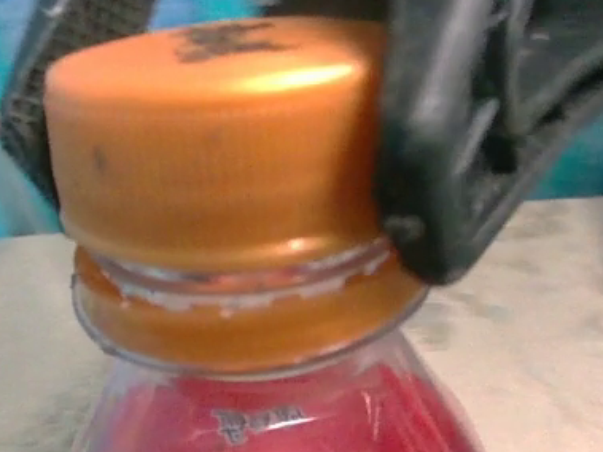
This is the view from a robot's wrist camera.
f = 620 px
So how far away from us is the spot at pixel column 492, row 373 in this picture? ~43.2 centimetres
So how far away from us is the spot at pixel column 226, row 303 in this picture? ~5.5 centimetres
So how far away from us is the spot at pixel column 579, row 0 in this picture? ~9.9 centimetres
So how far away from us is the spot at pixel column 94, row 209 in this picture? ~5.5 centimetres
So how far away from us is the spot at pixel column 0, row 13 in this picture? ~70.0 centimetres
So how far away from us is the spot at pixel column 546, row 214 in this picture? ~60.8 centimetres
